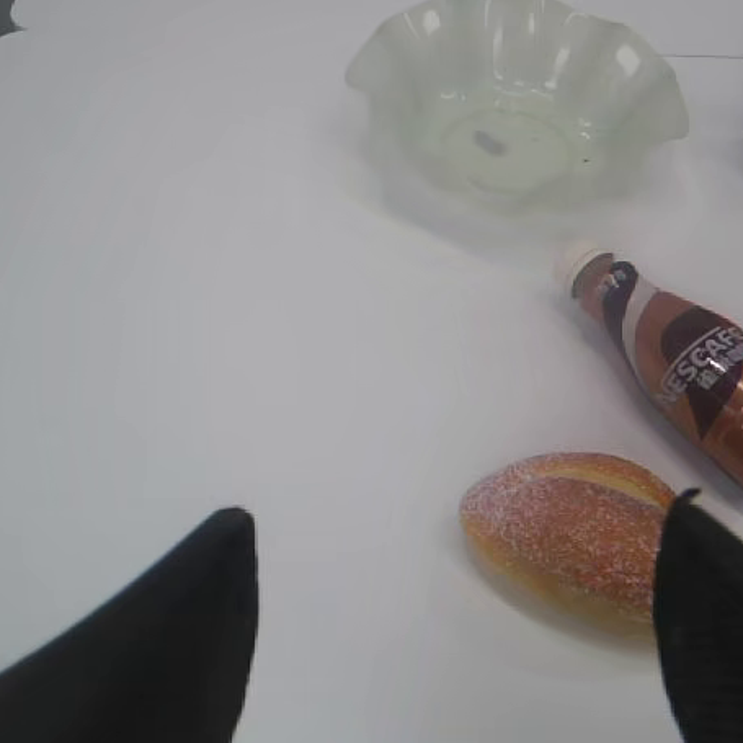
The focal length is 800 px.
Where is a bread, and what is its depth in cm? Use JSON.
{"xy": [572, 531], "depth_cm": 31.5}
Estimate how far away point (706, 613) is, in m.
0.099
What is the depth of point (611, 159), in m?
0.542
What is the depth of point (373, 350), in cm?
43.8
